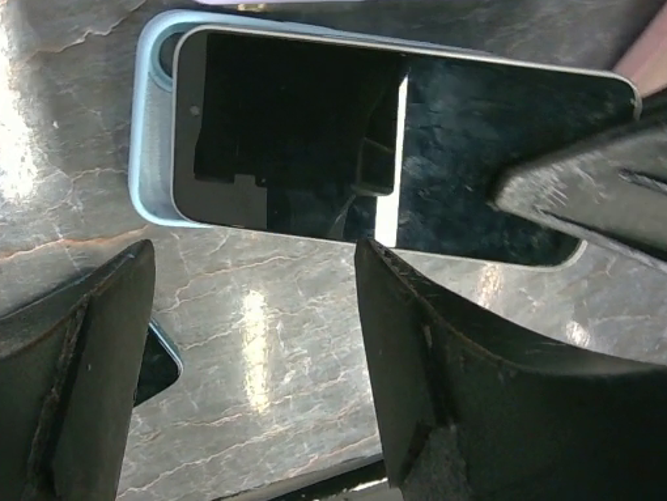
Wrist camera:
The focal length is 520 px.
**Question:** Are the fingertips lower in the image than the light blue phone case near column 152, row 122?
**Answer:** yes

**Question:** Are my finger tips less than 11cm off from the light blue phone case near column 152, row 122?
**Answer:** yes

